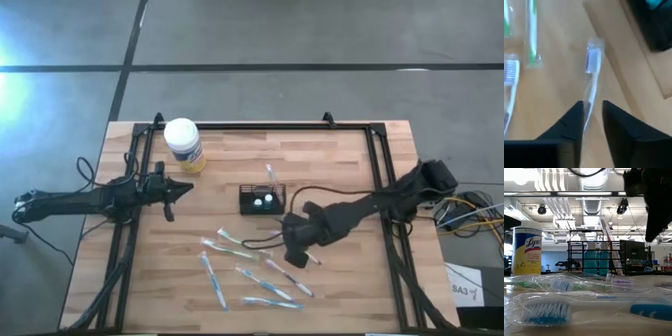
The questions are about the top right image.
Q: So how far away from us is the wrapped purple-bristled toothbrush seen at (591, 84) in this picture in centimetres? No need to be exact.
A: 20 centimetres
